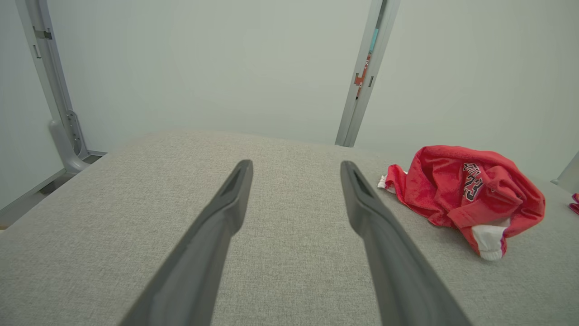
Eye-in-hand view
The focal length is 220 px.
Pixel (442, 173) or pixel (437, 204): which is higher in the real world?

Pixel (442, 173).

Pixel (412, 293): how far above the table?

6.3 in.

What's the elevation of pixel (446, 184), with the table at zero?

2.2 in.

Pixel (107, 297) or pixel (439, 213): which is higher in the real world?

Pixel (439, 213).

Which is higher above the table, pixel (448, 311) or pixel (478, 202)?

Pixel (448, 311).

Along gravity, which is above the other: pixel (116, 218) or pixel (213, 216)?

Pixel (213, 216).

